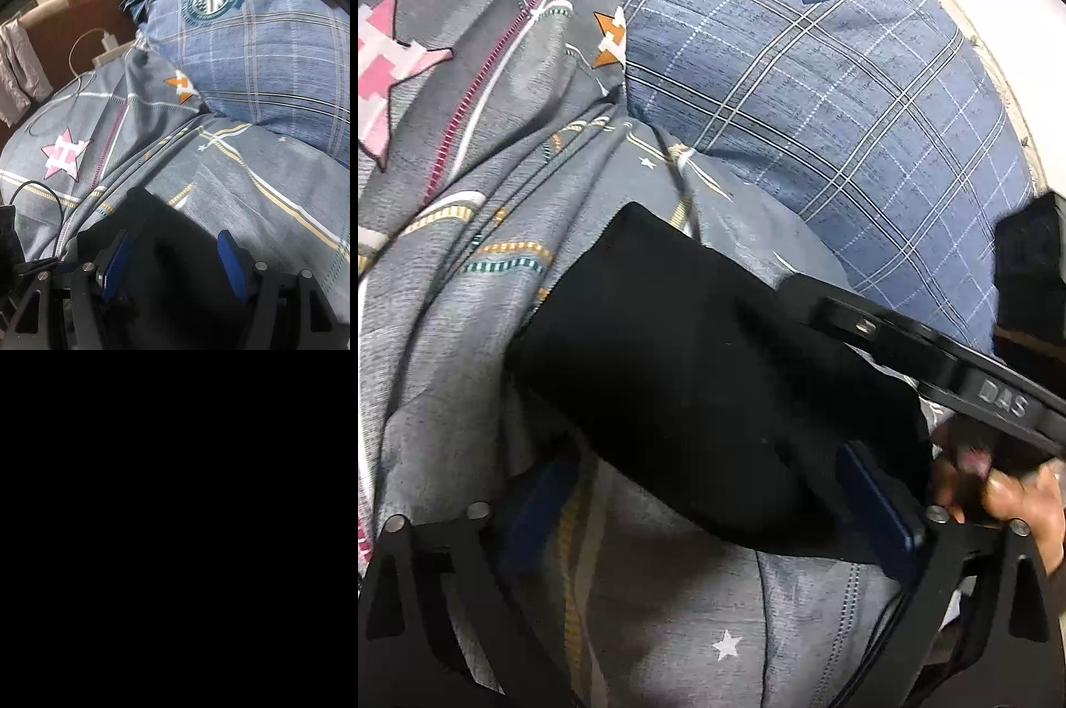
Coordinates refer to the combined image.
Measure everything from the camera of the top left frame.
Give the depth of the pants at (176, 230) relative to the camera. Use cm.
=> 15.7 centimeters
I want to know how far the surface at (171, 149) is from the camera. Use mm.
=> 273 millimeters
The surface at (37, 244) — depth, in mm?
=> 198 millimeters
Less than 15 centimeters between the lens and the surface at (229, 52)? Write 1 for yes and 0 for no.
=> 0
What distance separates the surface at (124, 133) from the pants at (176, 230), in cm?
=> 19.9 centimeters
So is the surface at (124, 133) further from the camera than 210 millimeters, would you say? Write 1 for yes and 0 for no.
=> 1
